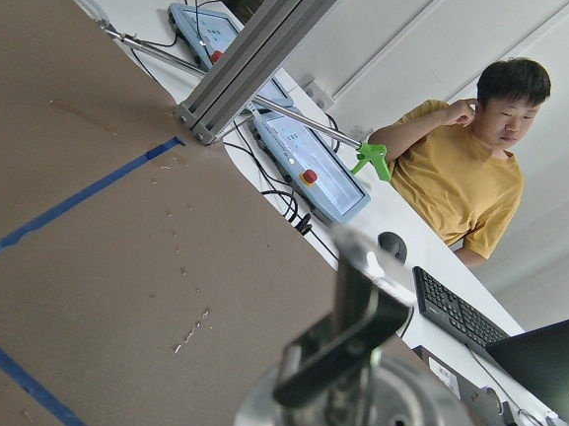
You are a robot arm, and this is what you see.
depth of the spot at pixel (x=210, y=344) ... 46.2 centimeters
camera depth of the spot at pixel (x=544, y=95) ... 130.7 centimeters
the spot at pixel (x=276, y=197)/the spot at pixel (x=459, y=361) farther from lens ... the spot at pixel (x=459, y=361)
the spot at pixel (x=35, y=374) depth value ... 34.1 centimeters
the spot at pixel (x=157, y=283) depth estimate ... 46.0 centimeters
